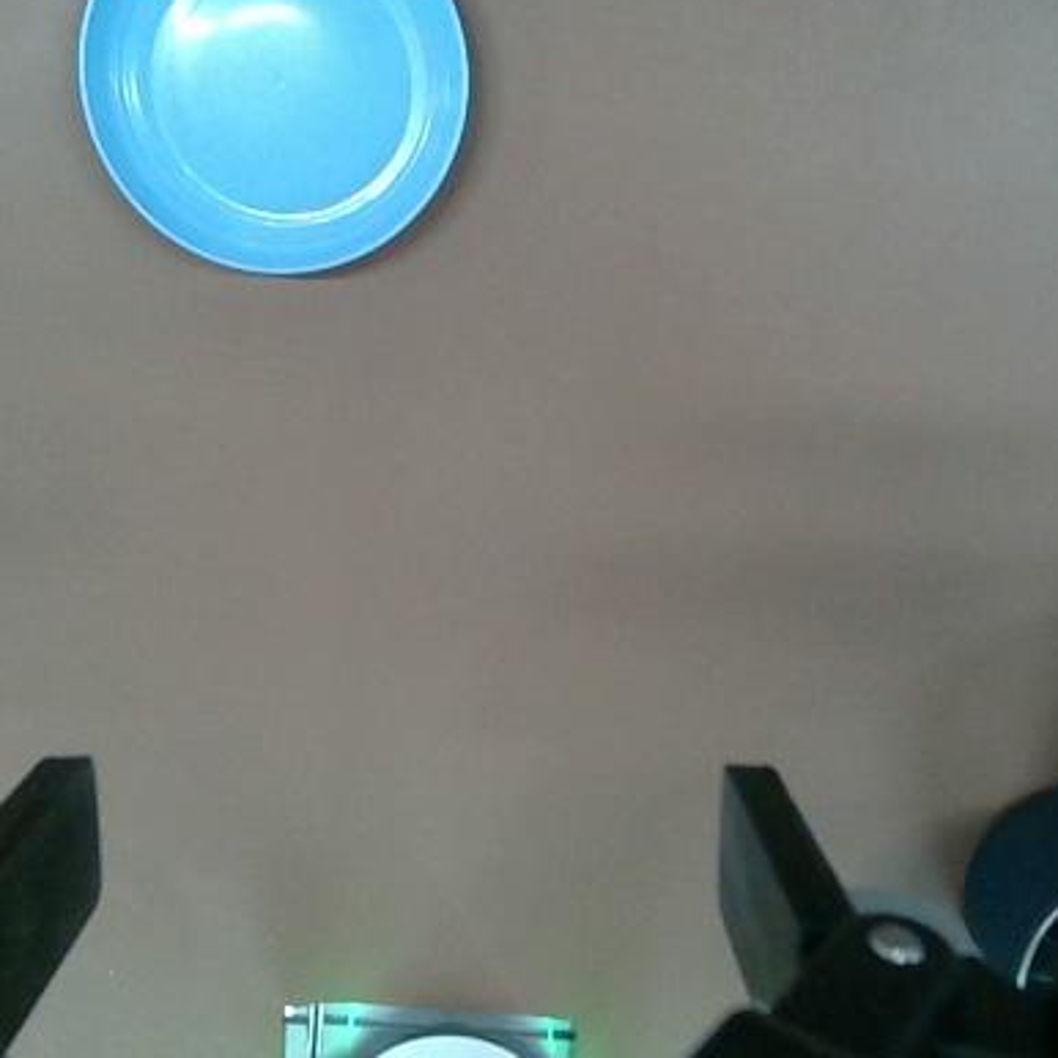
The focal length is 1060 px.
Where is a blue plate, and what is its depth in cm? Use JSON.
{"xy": [272, 37], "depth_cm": 55.3}
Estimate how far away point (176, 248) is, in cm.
58.0
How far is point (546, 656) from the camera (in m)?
0.636
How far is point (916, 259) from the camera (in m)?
0.585
